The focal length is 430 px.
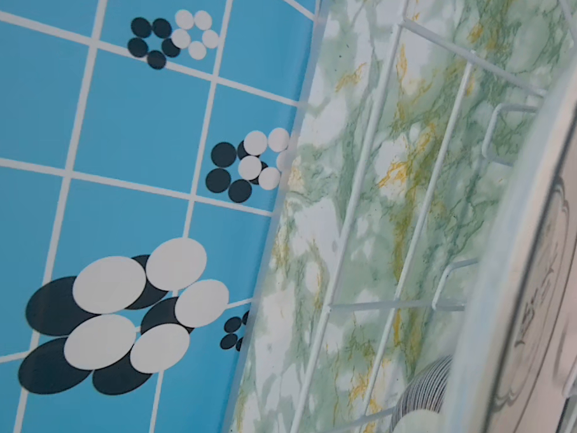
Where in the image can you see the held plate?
[541, 271]

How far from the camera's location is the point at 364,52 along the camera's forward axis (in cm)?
37.9

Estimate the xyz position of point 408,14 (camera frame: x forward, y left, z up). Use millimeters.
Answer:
(338, -97, 153)

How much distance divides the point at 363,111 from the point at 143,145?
197 millimetres

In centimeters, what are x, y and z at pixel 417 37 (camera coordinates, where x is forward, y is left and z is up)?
(33.1, -10.2, 13.4)

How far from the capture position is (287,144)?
0.504 m

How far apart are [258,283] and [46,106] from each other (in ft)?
0.771

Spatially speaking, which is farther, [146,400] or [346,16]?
[146,400]

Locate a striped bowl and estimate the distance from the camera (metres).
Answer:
(424,397), 0.242 metres

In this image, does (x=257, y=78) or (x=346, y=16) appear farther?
(x=257, y=78)

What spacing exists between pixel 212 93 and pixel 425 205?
9.29 inches

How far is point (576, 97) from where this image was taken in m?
0.060

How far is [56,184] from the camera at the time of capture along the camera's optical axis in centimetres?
42.2

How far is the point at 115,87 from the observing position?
41.4 cm

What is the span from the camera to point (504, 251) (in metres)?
0.059

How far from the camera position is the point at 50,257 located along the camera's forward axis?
440mm

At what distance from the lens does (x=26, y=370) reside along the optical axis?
466 mm

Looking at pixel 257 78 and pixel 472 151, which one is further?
pixel 257 78

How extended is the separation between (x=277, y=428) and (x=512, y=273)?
46.6 cm
